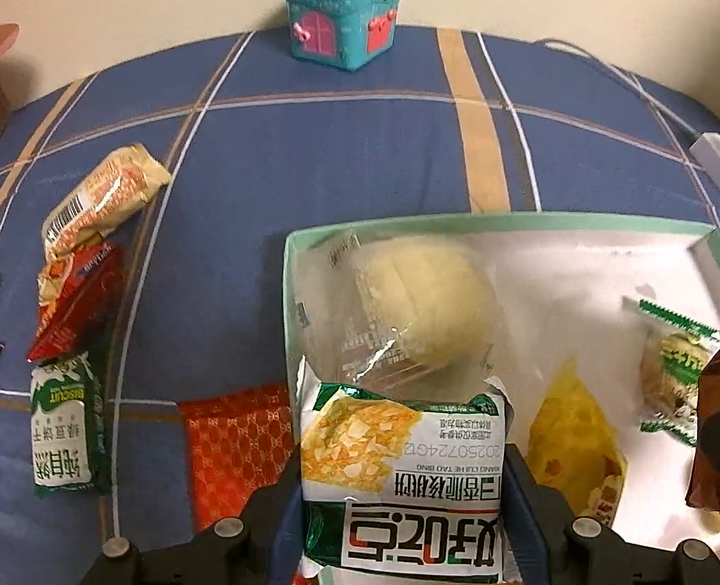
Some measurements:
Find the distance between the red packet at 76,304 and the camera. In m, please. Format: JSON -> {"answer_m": 0.151}
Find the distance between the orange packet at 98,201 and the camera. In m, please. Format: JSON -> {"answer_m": 0.193}
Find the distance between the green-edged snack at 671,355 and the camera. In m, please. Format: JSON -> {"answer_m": 0.157}
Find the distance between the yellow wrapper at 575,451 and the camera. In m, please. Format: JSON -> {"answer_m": 0.115}
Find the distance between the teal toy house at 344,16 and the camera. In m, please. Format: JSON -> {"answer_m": 0.249}
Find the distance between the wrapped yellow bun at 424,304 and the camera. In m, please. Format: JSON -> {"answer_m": 0.151}
